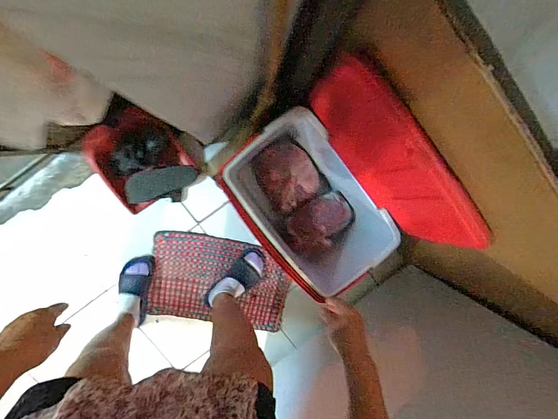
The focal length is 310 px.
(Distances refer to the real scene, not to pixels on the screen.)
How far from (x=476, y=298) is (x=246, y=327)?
0.583 metres

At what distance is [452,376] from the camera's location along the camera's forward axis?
836 mm

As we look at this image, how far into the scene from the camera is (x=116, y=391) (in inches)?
18.28

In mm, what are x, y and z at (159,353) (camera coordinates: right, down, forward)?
(-420, 503, 1091)

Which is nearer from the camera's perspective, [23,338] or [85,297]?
[23,338]

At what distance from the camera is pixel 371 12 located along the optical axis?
0.529 m

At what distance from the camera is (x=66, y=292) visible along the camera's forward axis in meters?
1.046

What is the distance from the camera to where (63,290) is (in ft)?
3.437

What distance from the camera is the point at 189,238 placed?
1.091 m

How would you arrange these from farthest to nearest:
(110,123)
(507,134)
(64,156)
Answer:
(64,156), (110,123), (507,134)

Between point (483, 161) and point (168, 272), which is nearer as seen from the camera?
point (483, 161)

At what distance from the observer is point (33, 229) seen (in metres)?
1.020

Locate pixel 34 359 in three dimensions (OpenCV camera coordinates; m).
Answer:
(-0.318, 0.195, 0.405)

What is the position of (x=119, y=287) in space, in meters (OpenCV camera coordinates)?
(-0.534, 0.259, 1.042)

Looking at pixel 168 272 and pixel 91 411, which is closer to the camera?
pixel 91 411

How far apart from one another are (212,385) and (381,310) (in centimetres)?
76.7

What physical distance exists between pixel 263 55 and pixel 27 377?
117.3 centimetres

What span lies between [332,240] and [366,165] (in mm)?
312

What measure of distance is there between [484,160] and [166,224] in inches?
36.52

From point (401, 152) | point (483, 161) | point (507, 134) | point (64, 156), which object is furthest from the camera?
point (64, 156)

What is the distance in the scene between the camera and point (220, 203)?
108.6 cm

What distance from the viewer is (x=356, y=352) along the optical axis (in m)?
0.503

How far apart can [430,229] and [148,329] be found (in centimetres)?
96.9
